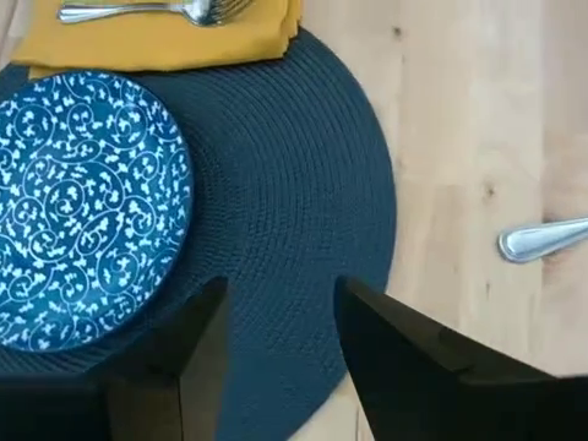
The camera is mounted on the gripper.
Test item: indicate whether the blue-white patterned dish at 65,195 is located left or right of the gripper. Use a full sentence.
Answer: The blue-white patterned dish at 65,195 lies to the gripper's left.
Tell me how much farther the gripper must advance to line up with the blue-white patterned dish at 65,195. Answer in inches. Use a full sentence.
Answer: The forward distance from the fingertips along the gripper's axis to the blue-white patterned dish at 65,195 is 7.8 inches.
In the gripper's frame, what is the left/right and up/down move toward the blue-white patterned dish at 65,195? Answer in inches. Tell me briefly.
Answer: Move 5.9 inches left and 1.2 inches down.
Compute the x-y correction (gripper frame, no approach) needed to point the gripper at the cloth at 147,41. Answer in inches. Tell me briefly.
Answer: It's 3.6 inches left and 3.2 inches up.
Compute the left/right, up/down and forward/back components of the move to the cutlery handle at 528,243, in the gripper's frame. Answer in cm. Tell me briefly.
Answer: Shift 15.9 centimetres right, 3.7 centimetres down and 11.9 centimetres forward.
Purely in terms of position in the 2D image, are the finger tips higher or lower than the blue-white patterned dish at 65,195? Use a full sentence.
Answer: The finger tips are lower in the 2D image.
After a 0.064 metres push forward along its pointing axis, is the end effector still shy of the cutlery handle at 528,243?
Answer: yes
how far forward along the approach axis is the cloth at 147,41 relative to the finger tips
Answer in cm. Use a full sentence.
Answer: The axial distance from the jaws to the cloth at 147,41 is 25.6 centimetres.
